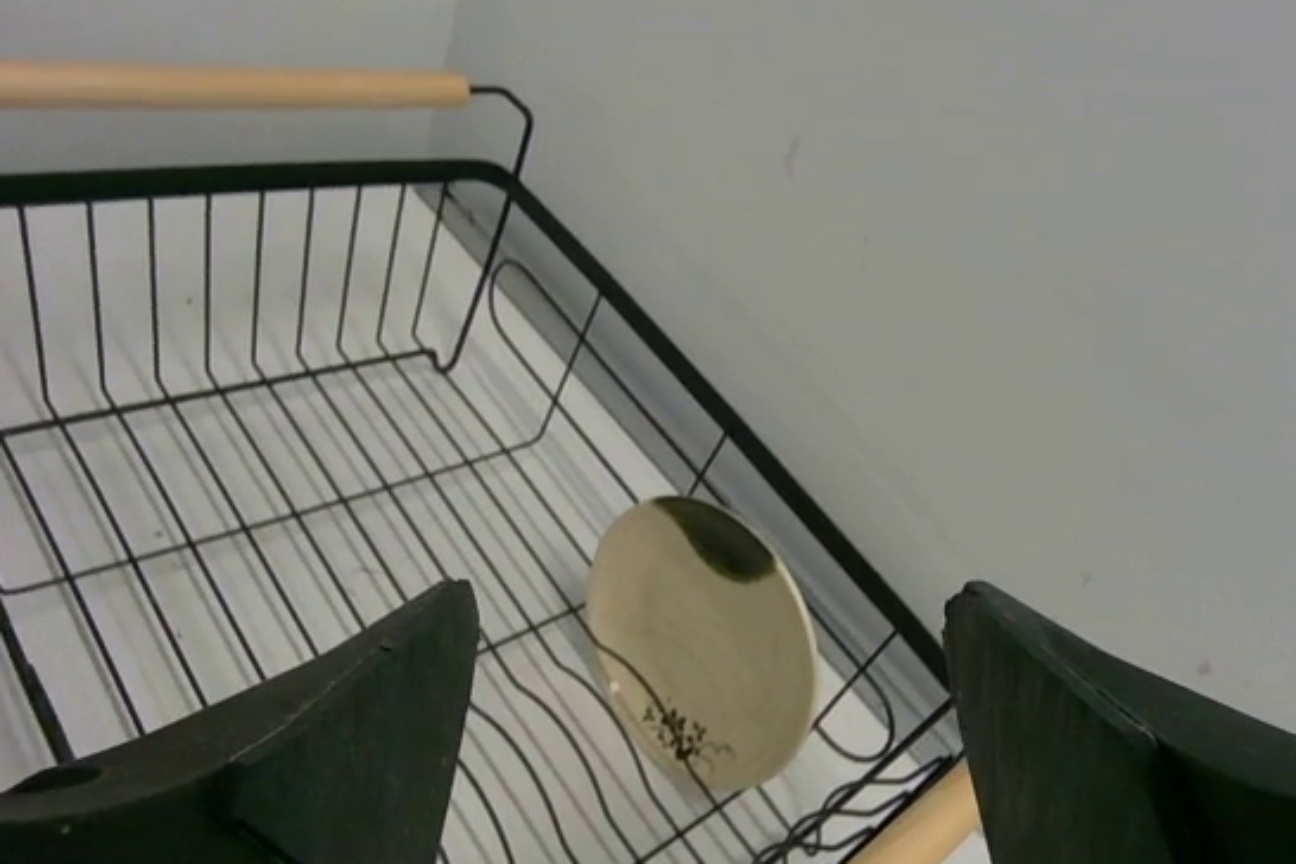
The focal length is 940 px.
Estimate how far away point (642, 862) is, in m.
0.452
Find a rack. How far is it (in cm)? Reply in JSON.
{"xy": [271, 397], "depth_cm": 56.6}
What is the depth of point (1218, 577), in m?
0.497
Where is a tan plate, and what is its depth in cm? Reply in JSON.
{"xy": [699, 623], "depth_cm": 47.7}
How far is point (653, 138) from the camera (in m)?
0.689
